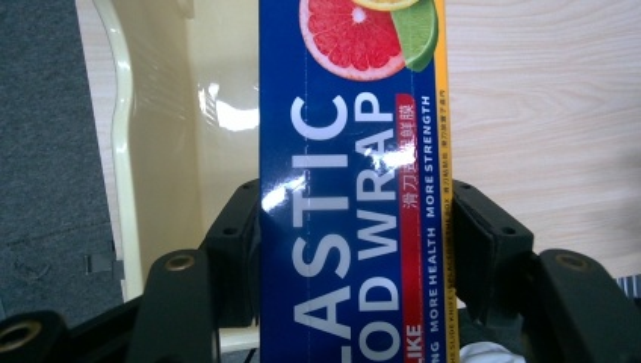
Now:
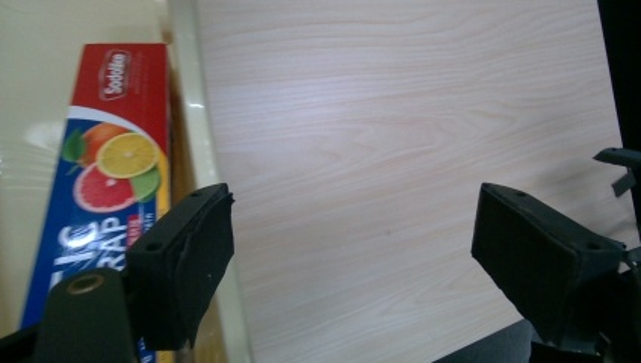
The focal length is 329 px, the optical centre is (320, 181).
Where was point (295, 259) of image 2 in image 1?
hidden
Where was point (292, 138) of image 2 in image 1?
hidden
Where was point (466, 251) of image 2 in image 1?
[536, 215]
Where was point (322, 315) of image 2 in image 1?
hidden
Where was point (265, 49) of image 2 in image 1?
hidden
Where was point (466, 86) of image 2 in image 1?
[558, 67]
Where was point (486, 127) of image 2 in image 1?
[572, 106]
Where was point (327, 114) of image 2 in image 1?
hidden
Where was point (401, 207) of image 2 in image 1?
[481, 168]
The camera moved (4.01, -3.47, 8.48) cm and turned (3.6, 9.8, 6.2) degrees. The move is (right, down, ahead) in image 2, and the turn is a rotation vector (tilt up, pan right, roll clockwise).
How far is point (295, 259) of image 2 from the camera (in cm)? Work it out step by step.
In image 1: hidden, so can't triangulate
Depth by eye: about 30.8 cm
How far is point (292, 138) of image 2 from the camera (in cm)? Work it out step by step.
In image 1: hidden, so can't triangulate
Depth by eye: about 31.0 cm
